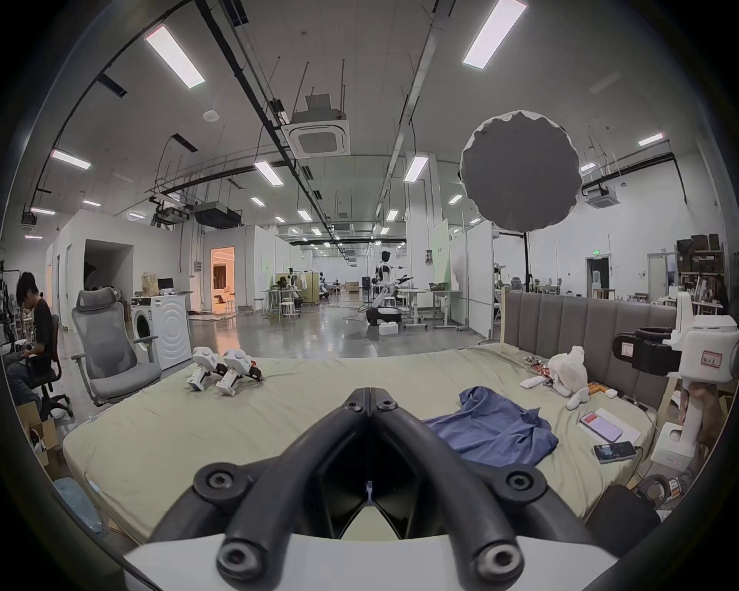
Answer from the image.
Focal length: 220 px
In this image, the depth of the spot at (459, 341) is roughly 10 ft.
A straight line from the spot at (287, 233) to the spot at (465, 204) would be 24 ft long.
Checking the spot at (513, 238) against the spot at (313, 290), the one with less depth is the spot at (313, 290).
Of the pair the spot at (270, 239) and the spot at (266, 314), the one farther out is the spot at (270, 239).
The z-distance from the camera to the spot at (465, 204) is 27 ft.
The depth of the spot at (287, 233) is 26 ft.
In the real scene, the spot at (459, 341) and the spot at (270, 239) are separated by 24 ft, point to point.
